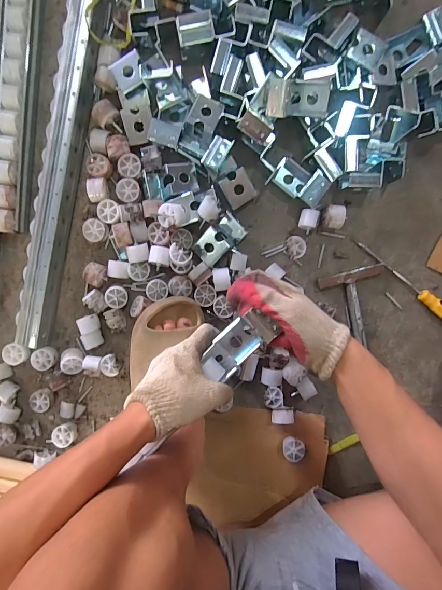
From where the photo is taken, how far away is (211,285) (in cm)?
53.7

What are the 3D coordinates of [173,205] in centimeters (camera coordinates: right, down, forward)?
(-7.2, -13.2, 50.9)

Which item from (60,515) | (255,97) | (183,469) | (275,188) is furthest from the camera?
(275,188)

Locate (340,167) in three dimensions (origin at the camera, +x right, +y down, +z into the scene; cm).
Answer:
(17.8, -19.1, 52.1)

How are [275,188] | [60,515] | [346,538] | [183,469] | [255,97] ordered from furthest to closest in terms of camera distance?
[275,188], [255,97], [346,538], [183,469], [60,515]

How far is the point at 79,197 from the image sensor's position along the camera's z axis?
54.9 centimetres

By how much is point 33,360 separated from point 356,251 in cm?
55.0

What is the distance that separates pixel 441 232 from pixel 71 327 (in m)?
0.625

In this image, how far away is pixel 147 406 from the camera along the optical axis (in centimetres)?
33.0

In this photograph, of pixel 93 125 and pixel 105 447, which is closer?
pixel 105 447

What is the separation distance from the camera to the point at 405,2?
543 mm

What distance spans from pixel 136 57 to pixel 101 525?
1.876 feet

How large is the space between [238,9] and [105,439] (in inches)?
22.90

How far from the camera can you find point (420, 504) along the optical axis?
316 mm

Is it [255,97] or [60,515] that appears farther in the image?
[255,97]

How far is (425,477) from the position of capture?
0.312 meters

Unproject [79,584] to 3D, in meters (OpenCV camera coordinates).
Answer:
(-0.084, 0.170, 0.192)

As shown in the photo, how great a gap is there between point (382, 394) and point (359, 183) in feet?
1.060

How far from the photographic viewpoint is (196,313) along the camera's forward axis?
0.519 m

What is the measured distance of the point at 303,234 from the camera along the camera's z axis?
55.2 cm

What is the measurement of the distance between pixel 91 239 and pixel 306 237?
1.123 feet

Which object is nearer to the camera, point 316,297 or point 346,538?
point 346,538

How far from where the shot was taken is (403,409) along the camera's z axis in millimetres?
331
